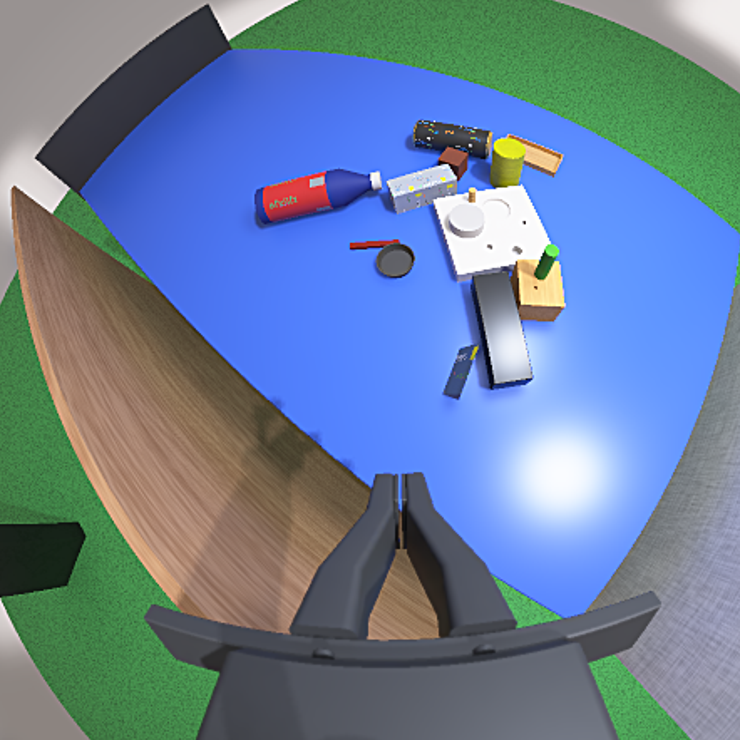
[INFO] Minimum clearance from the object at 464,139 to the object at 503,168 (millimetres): 23
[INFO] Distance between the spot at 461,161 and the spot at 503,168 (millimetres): 71
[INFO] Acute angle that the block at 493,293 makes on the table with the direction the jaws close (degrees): 85
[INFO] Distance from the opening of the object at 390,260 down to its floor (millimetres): 12
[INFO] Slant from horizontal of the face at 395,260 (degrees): 2
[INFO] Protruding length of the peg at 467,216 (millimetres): 19
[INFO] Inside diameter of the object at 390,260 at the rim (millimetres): 53
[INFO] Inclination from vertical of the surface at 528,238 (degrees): 89
